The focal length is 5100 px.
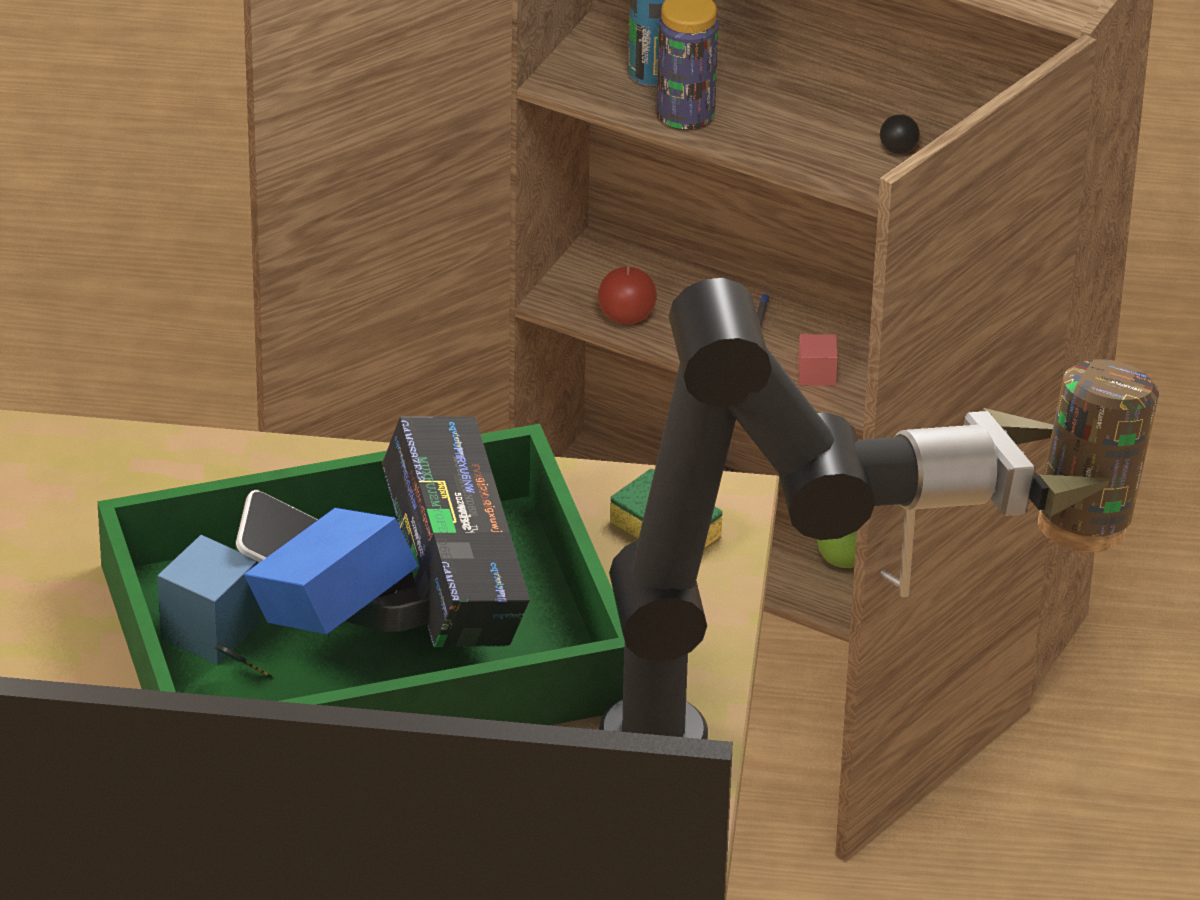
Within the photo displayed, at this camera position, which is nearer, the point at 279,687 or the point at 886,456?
the point at 886,456

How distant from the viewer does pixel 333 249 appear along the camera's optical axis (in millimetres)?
5500

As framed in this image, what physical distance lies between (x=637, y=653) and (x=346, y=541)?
0.292m

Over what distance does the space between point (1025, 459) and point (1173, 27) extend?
2692 millimetres

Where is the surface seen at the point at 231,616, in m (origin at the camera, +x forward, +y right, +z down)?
(4.372, -0.316, 0.143)

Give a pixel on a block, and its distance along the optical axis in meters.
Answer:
(207, 599), 4.339 meters

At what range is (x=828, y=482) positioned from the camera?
402.7 centimetres

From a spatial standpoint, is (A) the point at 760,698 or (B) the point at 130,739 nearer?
(B) the point at 130,739

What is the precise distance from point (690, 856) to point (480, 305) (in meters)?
1.859

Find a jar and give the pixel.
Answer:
(1100, 448)

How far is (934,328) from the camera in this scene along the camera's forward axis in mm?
5109

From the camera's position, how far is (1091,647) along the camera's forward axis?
5776 mm

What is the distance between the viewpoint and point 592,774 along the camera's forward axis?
385.8cm

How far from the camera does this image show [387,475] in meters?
4.445

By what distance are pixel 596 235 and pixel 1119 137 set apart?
0.753m

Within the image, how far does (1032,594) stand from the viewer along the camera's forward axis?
5562mm

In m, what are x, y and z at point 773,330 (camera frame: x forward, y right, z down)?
(5.700, 0.194, -0.134)

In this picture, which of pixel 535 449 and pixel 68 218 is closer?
pixel 535 449

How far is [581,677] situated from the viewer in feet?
14.146
